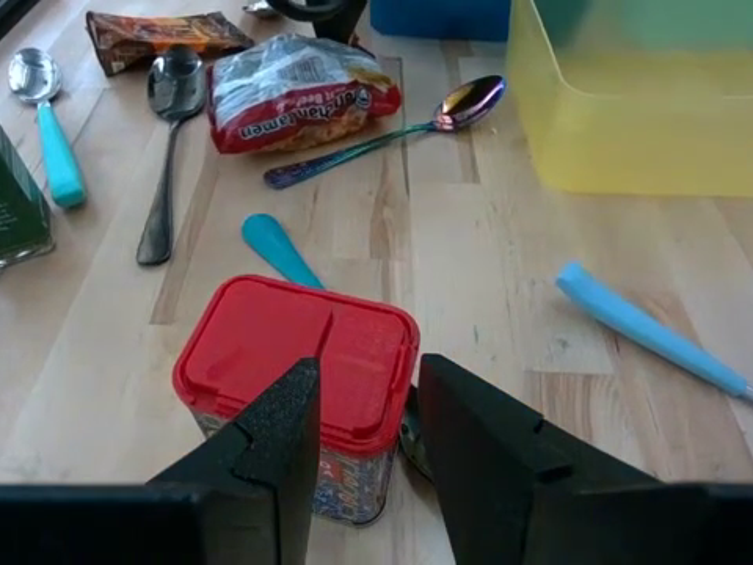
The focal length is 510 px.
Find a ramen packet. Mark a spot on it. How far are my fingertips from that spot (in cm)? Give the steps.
Where the fingertips would meet: pixel (371, 376), depth: about 11.0 cm
Ramen packet: pixel (300, 88), depth: about 30.6 cm
Forward = object depth - fingertip depth = 30.6 - 11.0 = 19.6 cm
Right of the fingertips: about -2.5 cm
Down from the fingertips: about -13.9 cm
Distance = sqrt(forward^2 + right^2 + down^2) = sqrt(19.6^2 + (-2.5)^2 + (-13.9)^2) = 24.2 cm
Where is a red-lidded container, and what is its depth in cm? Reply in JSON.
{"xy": [276, 322], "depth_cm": 15.0}
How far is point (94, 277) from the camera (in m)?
0.272
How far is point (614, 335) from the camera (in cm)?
23.7
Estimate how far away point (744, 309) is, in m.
0.243
